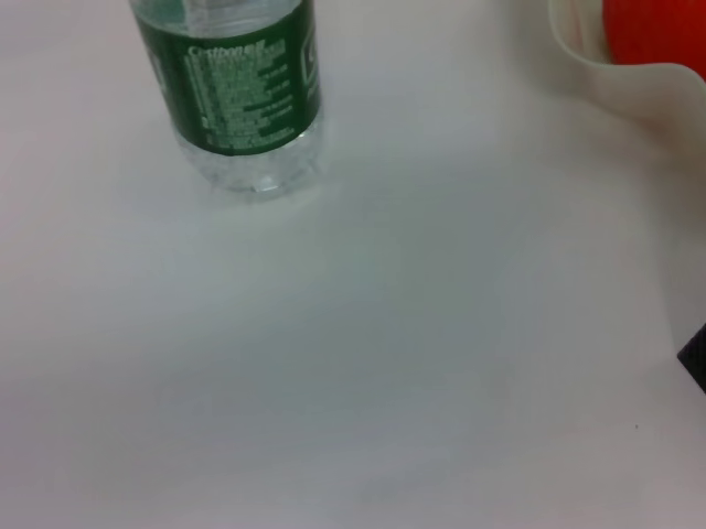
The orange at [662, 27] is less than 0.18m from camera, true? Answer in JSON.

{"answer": false}

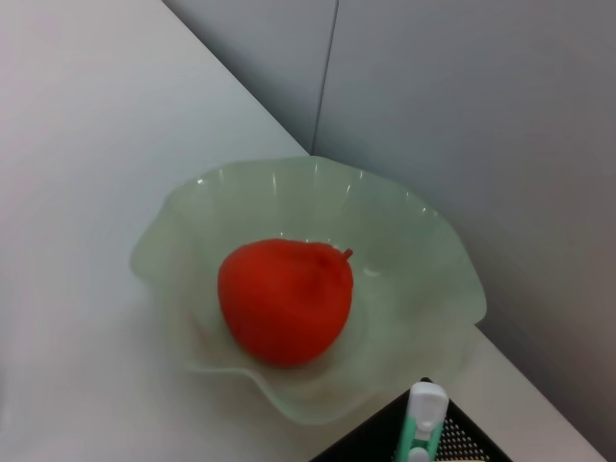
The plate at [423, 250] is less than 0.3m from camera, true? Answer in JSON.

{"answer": false}

